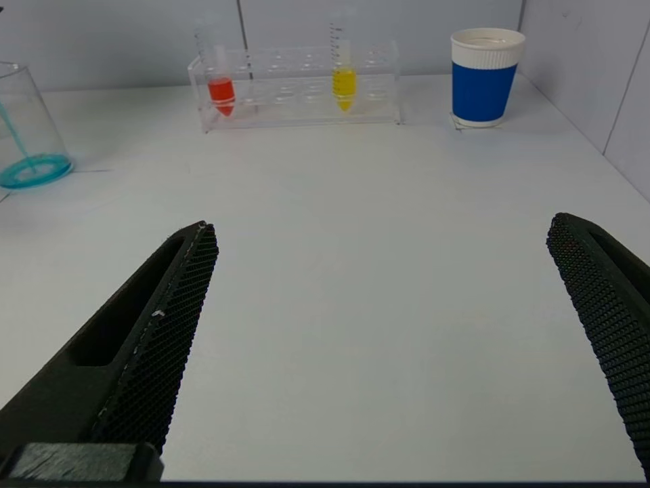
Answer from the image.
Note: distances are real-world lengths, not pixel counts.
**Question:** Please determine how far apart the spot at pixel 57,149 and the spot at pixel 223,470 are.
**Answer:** About 16 inches.

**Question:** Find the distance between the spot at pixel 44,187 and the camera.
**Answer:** About 18 inches.

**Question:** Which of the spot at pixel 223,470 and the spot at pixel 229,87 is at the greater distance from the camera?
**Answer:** The spot at pixel 229,87.

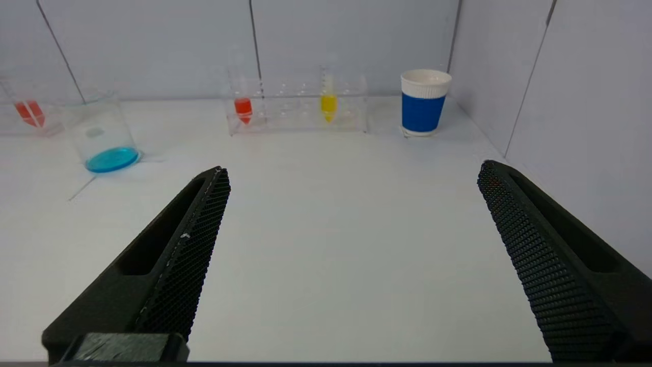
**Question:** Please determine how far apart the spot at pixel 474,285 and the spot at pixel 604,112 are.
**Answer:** About 8 inches.

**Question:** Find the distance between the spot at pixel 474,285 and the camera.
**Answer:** About 12 inches.

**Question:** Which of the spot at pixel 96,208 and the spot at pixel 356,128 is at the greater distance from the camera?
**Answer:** The spot at pixel 356,128.

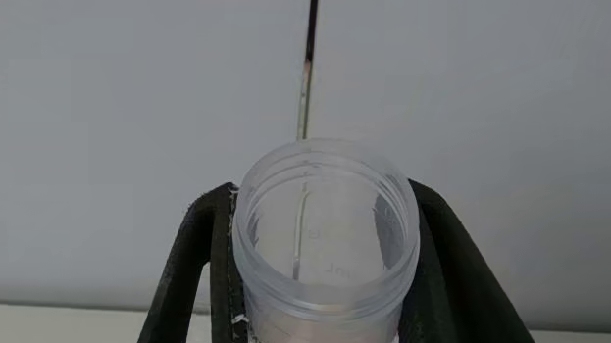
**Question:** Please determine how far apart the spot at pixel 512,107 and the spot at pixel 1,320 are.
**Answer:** About 12 inches.

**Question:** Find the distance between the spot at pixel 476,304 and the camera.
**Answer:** About 4 inches.

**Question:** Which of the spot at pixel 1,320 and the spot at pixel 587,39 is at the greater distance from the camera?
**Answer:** The spot at pixel 1,320.

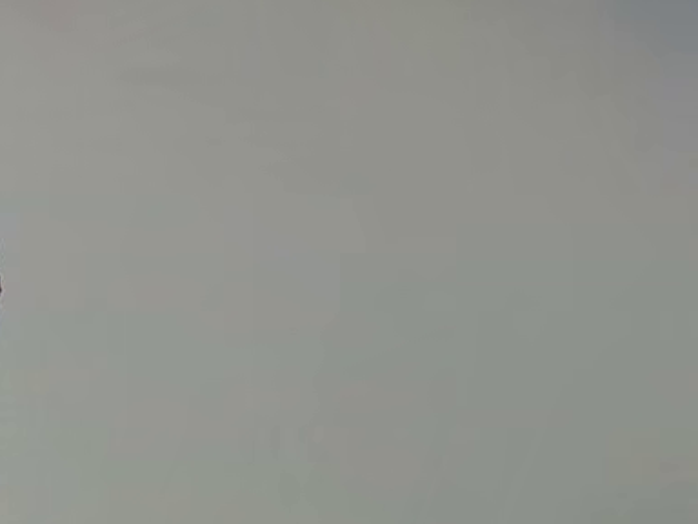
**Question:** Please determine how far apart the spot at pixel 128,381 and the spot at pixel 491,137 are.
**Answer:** About 6 inches.

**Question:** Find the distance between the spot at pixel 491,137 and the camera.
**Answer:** About 16 inches.

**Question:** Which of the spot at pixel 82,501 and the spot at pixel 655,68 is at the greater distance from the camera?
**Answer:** The spot at pixel 655,68.

